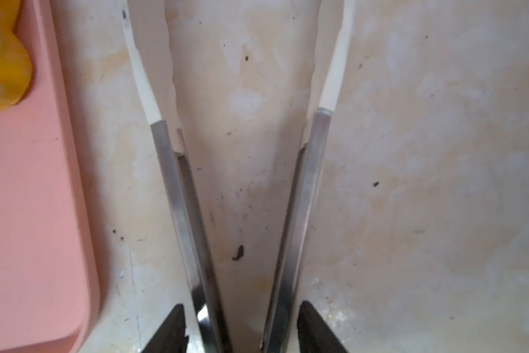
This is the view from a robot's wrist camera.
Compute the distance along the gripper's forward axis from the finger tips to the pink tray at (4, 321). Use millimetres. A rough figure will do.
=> 16 mm
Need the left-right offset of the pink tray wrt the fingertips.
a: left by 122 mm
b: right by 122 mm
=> a
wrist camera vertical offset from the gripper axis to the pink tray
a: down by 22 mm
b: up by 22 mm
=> a
